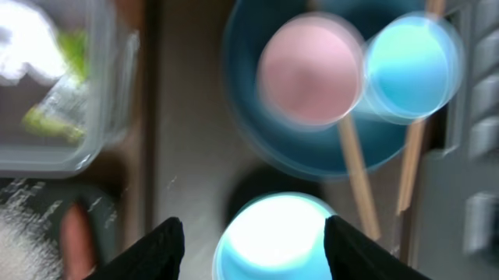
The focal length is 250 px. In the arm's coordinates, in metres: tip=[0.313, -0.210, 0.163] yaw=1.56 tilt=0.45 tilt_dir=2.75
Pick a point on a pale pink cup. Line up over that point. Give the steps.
Pale pink cup: at (310, 76)
Going straight down, the gripper lands at: (221, 166)
Gap right in the picture ≈ 0.057 m
Gap up in the picture ≈ 0.077 m
Picture right, in the arm's axes = (cos(yaw), sin(yaw)) = (cos(1.56), sin(1.56)) = (0.011, 1.000)
Picture up, in the arm's axes = (-sin(yaw), cos(yaw)) = (-1.000, 0.011)
Move = gap right × picture right + gap up × picture up = 0.057 × (0.011, 1.000) + 0.077 × (-1.000, 0.011) = (-0.076, 0.058) m
Target = tip + move = (0.313, -0.210) + (-0.076, 0.058) = (0.237, -0.152) m
Distance to move = √((-0.076)² + 0.058²) = 0.096 m
Lined up to begin with (within 0.02 m)? 0.096 ≥ 0.02, so no
